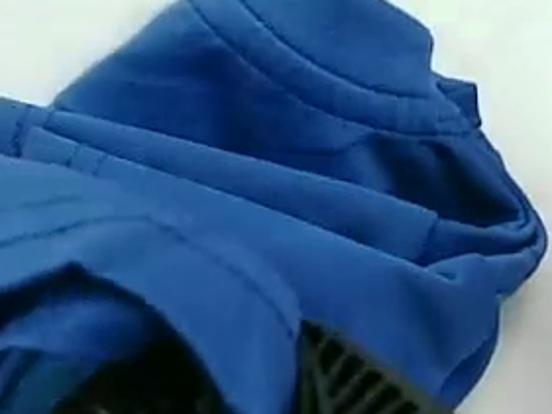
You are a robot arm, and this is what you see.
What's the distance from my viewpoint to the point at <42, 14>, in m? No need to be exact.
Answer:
0.21
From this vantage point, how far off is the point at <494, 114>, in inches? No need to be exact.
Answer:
8
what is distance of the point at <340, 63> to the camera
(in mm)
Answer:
187
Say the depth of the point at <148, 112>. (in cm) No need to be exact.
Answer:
19
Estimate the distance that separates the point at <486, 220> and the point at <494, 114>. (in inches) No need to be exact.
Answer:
1
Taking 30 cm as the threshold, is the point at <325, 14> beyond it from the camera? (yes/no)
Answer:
no
